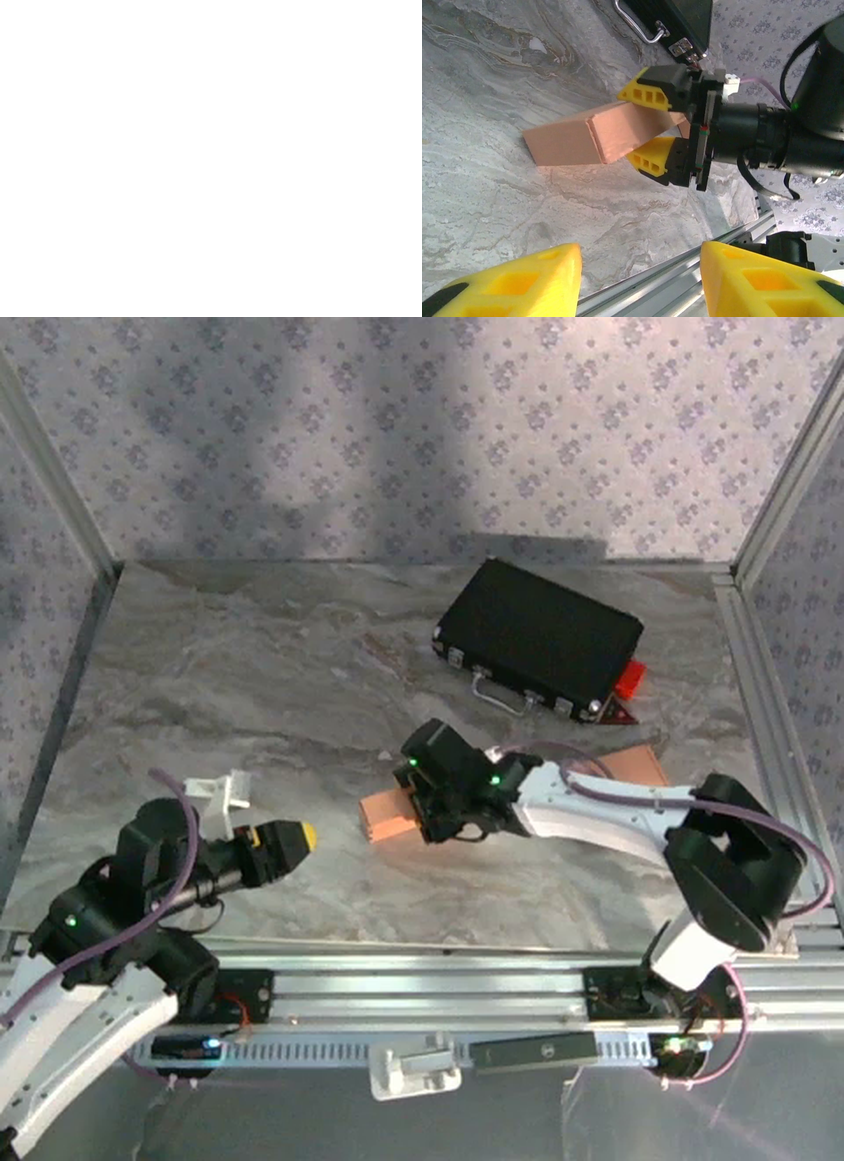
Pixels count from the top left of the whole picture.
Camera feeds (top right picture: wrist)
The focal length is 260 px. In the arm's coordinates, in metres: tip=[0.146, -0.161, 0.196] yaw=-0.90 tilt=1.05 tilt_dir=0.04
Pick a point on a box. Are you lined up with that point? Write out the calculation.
Box: pixel (574, 135)
Spot straight below the gripper: (480, 250)
Error right in the image ~ 0.032 m
Error up in the image ~ 0.091 m
Image right, in the arm's axes = (cos(yaw), sin(yaw)) = (cos(-0.90), sin(-0.90)) = (0.622, -0.783)
Image up, in the arm's axes = (-sin(yaw), cos(yaw)) = (0.783, 0.622)
Move = error right * image right + error up * image up = 0.032 * (0.622, -0.783) + 0.091 * (0.783, 0.622) = (0.091, 0.032) m
Target = tip + move = (0.146, -0.161) + (0.091, 0.032) = (0.237, -0.129) m
Distance to move = sqrt(0.091**2 + 0.032**2) = 0.096 m
Lined up (within 0.02 m)? 0.096 >= 0.02, so no
